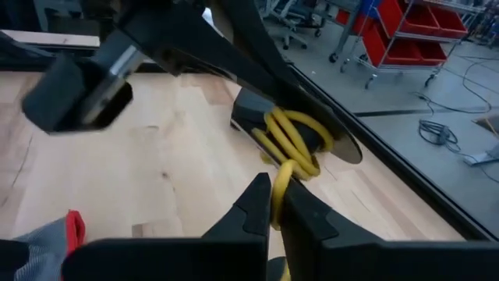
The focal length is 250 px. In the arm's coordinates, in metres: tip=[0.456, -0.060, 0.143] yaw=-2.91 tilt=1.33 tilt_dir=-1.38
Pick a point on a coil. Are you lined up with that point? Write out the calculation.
Coil: pixel (295, 136)
Spot straight below the gripper: below the image
Offset right in the image: about 0.011 m
Offset up in the image: about 0.027 m
Image right, in the arm's axes = (cos(yaw), sin(yaw)) = (cos(-2.91), sin(-2.91)) = (-0.973, -0.230)
Image up, in the arm's axes = (-sin(yaw), cos(yaw)) = (0.230, -0.973)
Move = offset right * image right + offset up * image up = 0.011 * (-0.973, -0.230) + 0.027 * (0.230, -0.973) = (-0.004, -0.029) m
Target = tip + move = (0.456, -0.060) + (-0.004, -0.029) = (0.452, -0.089) m
Length of the move = sqrt((-0.004)^2 + (-0.029)^2) = 0.029 m
Lined up (within 0.02 m)? 0.029 >= 0.02, so no
